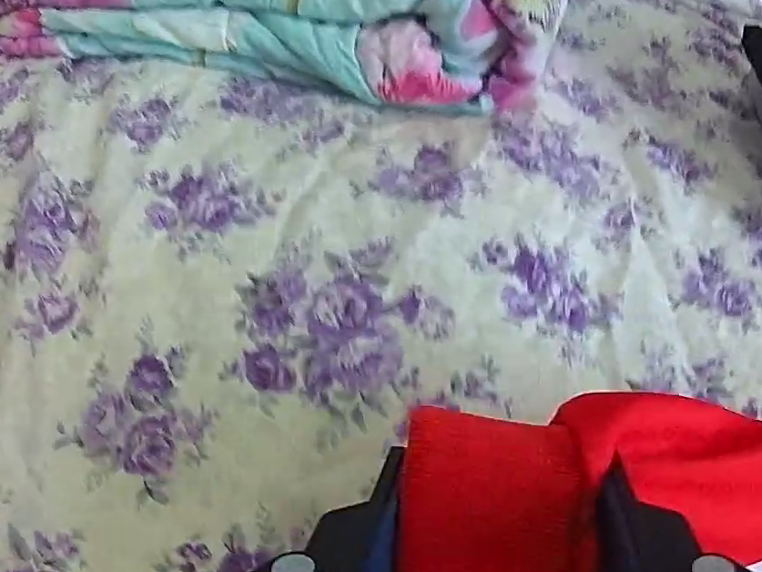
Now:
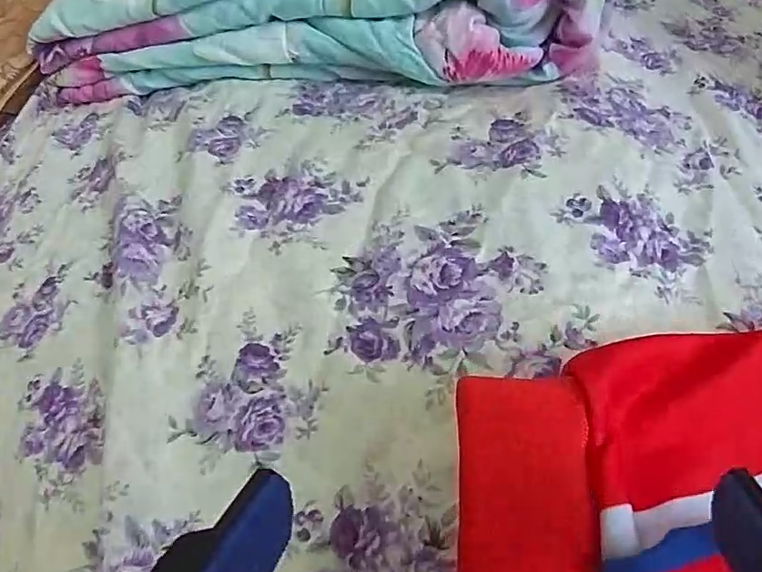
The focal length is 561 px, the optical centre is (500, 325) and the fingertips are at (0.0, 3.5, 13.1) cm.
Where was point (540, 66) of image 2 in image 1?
[477, 98]
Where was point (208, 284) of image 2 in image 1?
[108, 284]
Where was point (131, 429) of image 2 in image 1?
[18, 430]
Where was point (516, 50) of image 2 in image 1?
[456, 78]
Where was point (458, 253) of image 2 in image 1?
[365, 287]
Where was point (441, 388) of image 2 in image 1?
[333, 430]
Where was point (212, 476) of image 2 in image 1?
[97, 495]
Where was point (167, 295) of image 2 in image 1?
[67, 288]
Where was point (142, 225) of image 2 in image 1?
[50, 206]
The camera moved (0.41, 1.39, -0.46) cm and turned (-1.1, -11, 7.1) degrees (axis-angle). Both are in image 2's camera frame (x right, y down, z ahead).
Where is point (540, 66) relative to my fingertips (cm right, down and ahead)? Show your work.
Same point in image 1: (477, 98)
Lens distortion: too large to triangulate
Estimated depth ≈ 29.0 cm
Right of the camera ≈ 2.2 cm
Down from the camera ≈ -14.5 cm
Offset = (right, down, depth) - fingertips = (2.2, -14.5, 29.0) - (0.0, 3.5, 13.1) = (2.2, -18.0, 15.9) cm
Between the fingers? no
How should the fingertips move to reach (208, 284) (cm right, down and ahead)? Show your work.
Same point in image 1: (108, 284)
Lens distortion: too large to triangulate
Estimated depth ≈ 20.9 cm
Right of the camera ≈ -12.1 cm
Down from the camera ≈ -1.7 cm
Offset = (right, down, depth) - fingertips = (-12.1, -1.7, 20.9) - (0.0, 3.5, 13.1) = (-12.1, -5.2, 7.8) cm
Between the fingers? no
